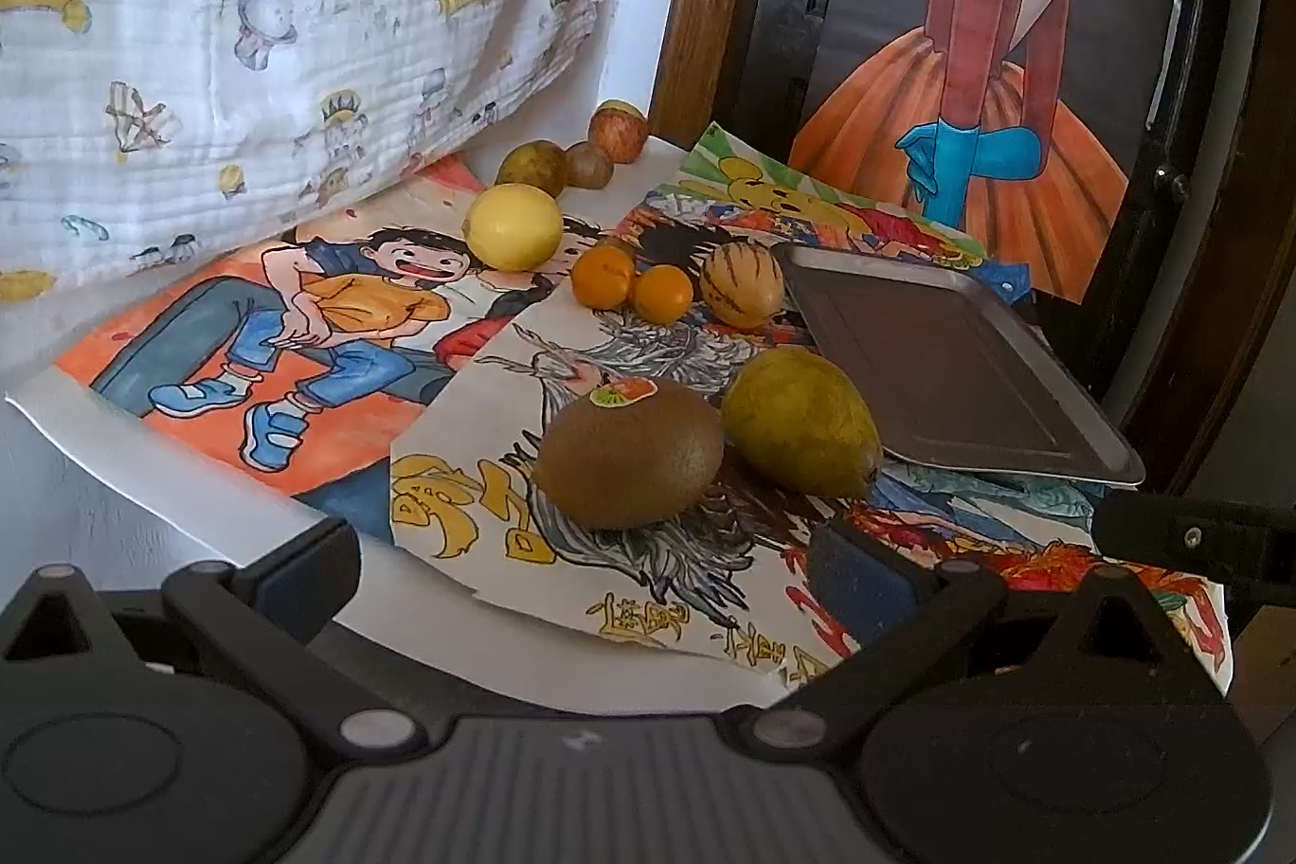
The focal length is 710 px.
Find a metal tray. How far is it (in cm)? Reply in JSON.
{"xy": [959, 387], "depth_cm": 40.0}
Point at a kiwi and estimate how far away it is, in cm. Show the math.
Pixel: (617, 468)
Edges: (547, 494), (718, 414)
Size in pixels = sqrt((718 - 547)**2 + (494 - 414)**2) = 189 px
Actual size ~ 6.3 cm
Distance = focal length * actual size / size in pixels = 710 * 6.3 / 189 = 23.7 cm
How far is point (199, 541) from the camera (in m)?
0.195
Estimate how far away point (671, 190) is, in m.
0.680
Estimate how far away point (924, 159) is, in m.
0.965
